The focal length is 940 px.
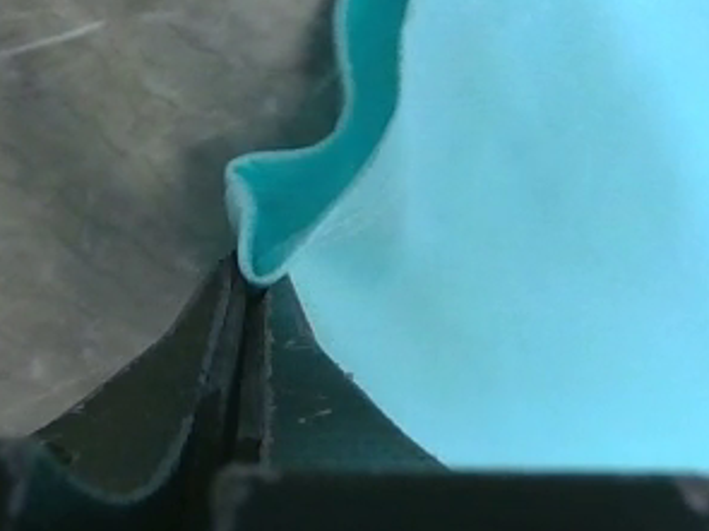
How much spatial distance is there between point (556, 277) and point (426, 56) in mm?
66

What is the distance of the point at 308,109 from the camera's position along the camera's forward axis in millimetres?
172

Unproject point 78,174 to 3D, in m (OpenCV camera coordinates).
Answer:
(-0.048, -0.016, 0.159)

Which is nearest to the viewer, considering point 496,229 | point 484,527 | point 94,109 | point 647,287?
point 484,527

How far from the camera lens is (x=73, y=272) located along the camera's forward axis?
0.168m

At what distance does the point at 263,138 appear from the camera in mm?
171

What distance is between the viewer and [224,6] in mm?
156

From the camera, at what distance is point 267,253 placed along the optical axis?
0.161 m

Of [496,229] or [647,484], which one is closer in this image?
[647,484]

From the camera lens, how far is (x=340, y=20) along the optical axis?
16.5 cm

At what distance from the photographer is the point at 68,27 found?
0.147 metres

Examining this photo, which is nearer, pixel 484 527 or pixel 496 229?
pixel 484 527

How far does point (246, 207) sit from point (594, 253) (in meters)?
0.091

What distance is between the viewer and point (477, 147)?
7.48 inches

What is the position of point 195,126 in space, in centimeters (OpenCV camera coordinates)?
(-2.8, -2.5, 16.4)

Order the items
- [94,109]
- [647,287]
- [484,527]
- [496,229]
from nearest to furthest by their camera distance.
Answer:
1. [484,527]
2. [94,109]
3. [496,229]
4. [647,287]

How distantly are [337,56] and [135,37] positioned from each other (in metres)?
0.037

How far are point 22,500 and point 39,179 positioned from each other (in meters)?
0.129

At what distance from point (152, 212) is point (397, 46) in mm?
54

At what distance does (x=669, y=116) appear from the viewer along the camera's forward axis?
209mm

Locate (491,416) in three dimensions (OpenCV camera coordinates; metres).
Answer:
(0.032, 0.035, 0.227)
